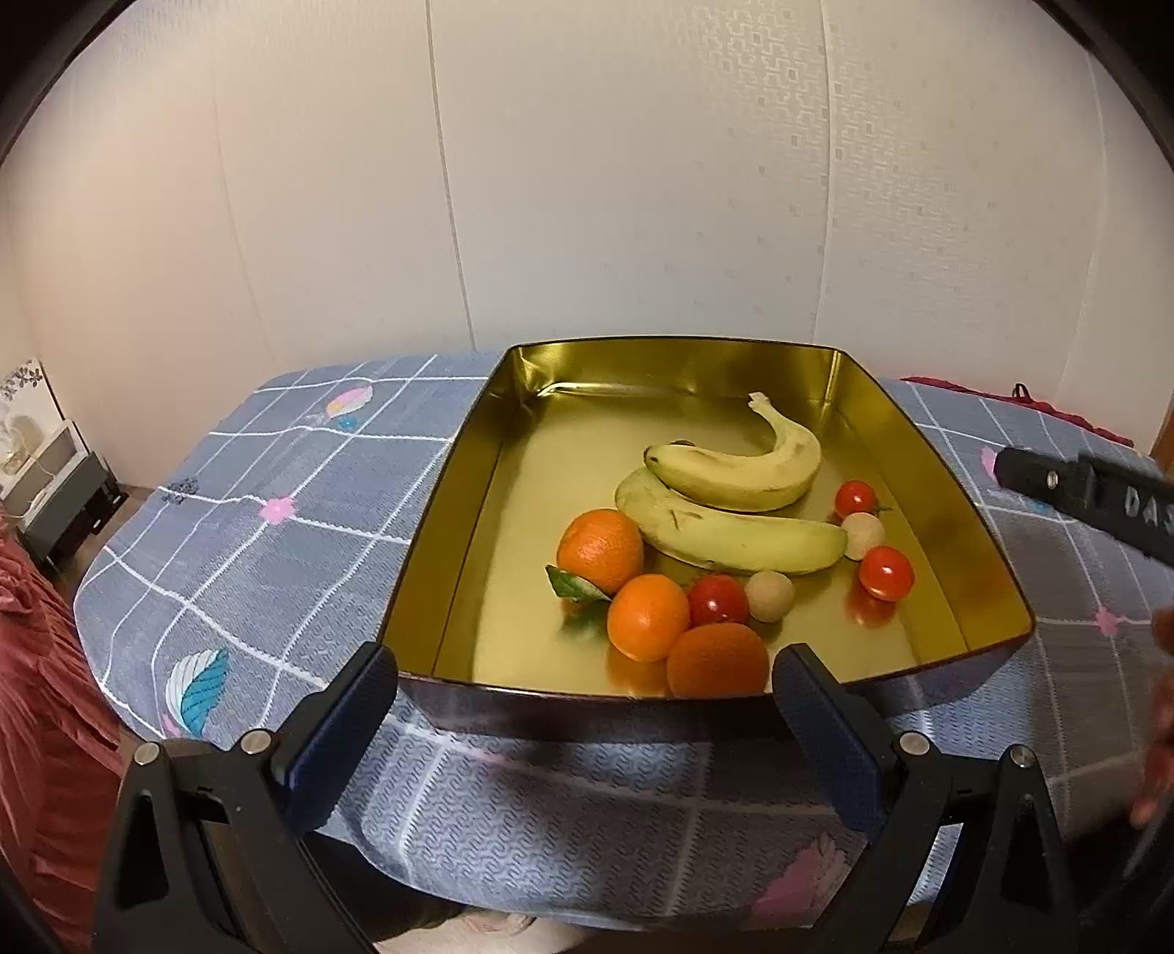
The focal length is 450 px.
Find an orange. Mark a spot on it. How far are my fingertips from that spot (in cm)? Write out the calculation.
Where the fingertips would meet: at (581, 629), depth ≈ 13.1 cm
Orange: at (650, 610), depth ≈ 17.8 cm
Forward = object depth - fingertip depth = 17.8 - 13.1 = 4.7 cm
Right of the fingertips ≈ 2.8 cm
Down from the fingertips ≈ 0.5 cm
Straight-line distance = √(forward² + right² + down²) = √(4.7² + 2.8² + 0.5²) = 5.5 cm
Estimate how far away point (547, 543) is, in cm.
25.0
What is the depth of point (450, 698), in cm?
14.0
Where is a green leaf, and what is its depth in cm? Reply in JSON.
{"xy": [572, 588], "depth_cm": 20.0}
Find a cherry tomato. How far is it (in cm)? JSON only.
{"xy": [886, 574], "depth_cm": 18.7}
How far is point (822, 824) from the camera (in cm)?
12.5
